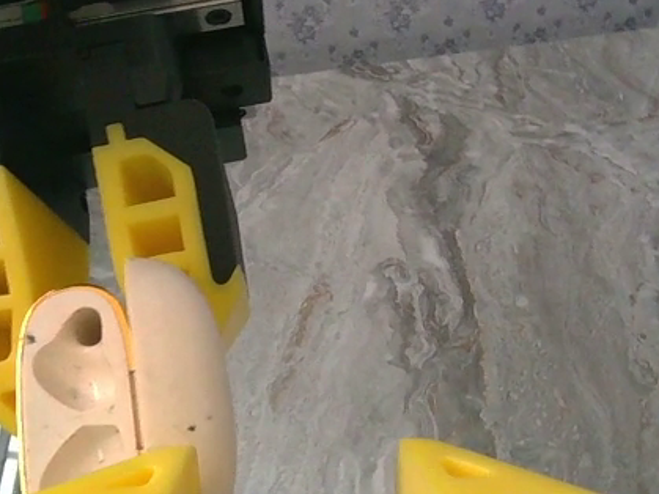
the point at (461, 208) distance from viewpoint: 55 cm
the point at (579, 85) distance from viewpoint: 67 cm
the point at (445, 493) distance from viewpoint: 7 cm
the point at (450, 55) distance from viewpoint: 72 cm
the point at (441, 22) distance from viewpoint: 75 cm
